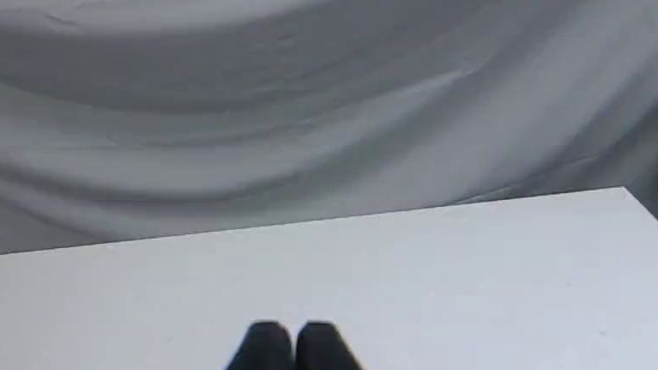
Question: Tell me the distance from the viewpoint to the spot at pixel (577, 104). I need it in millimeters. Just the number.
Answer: 1268

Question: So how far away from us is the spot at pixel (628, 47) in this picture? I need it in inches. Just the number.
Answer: 48.4

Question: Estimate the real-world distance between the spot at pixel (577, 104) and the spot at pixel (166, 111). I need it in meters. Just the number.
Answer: 0.660

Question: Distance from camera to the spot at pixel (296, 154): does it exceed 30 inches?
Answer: yes

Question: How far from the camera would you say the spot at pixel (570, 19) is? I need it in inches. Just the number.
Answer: 48.4

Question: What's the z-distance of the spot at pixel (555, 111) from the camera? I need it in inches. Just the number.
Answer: 50.2

